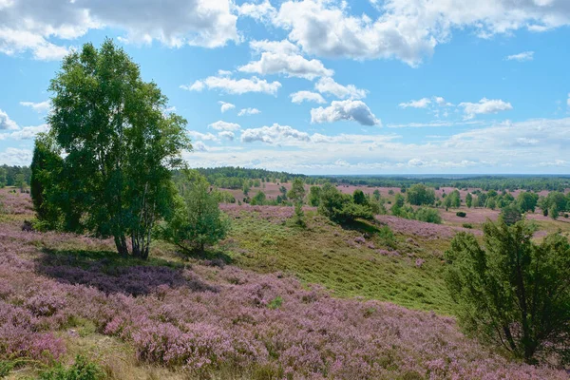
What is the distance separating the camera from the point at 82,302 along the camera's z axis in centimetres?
973

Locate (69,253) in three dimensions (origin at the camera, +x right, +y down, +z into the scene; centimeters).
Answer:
(-1190, 349, 1658)

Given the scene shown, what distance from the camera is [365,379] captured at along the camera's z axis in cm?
774

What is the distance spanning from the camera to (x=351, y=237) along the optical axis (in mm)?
43906

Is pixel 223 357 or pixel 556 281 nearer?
pixel 223 357

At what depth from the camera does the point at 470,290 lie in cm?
1210

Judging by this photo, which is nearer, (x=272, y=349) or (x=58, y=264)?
(x=272, y=349)

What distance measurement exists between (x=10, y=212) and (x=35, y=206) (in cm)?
876

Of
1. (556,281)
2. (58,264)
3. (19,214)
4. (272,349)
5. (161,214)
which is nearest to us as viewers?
(272,349)

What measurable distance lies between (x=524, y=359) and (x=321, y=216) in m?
40.2

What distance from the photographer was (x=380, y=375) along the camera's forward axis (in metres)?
7.91

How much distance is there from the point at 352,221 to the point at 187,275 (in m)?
37.5

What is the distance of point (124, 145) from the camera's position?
723 inches

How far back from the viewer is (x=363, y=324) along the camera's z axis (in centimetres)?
1327

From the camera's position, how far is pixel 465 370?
357 inches

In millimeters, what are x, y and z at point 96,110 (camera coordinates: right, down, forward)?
(-10645, -4478, 16922)

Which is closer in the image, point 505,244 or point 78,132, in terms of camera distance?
point 505,244

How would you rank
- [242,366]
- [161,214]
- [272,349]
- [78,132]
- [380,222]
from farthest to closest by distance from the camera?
1. [380,222]
2. [161,214]
3. [78,132]
4. [272,349]
5. [242,366]

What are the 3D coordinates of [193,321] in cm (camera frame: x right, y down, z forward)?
(-302, 433, 986)

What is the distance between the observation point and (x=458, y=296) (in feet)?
42.8

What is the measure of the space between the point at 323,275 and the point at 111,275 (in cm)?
1766

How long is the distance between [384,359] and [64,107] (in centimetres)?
1972

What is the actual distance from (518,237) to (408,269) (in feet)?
83.9
